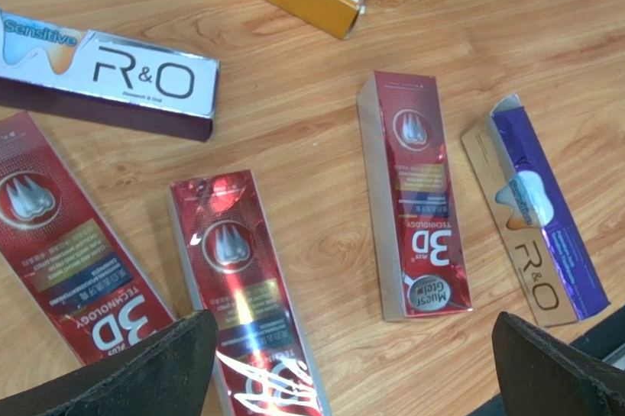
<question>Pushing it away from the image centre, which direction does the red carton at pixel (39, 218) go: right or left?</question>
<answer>left</answer>
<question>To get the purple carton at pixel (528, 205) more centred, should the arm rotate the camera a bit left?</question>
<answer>no</answer>
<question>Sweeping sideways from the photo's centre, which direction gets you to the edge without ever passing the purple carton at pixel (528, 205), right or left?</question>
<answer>left</answer>
